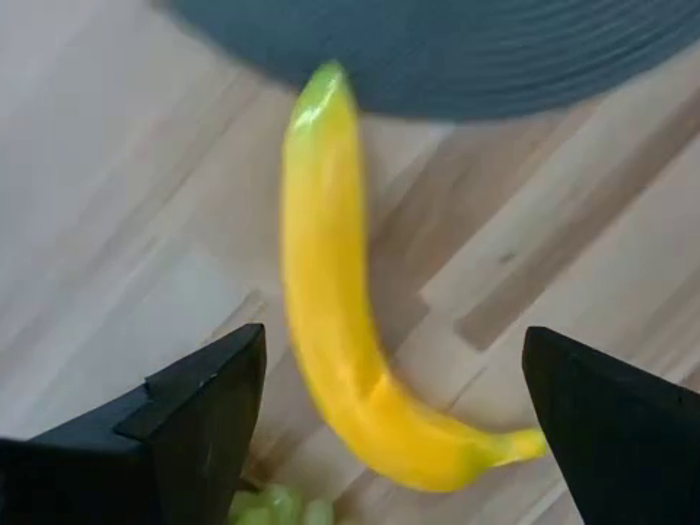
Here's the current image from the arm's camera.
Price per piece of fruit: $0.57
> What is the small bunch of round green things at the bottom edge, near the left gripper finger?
Looks like green grapes
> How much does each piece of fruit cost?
Each piece of fruit costs $0.57.
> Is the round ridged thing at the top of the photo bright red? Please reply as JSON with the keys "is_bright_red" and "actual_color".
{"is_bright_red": false, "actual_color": "dark blue-grey"}
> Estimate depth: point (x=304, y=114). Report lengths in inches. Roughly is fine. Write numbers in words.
Seven inches
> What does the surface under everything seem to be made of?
Wood, or a wood-look material
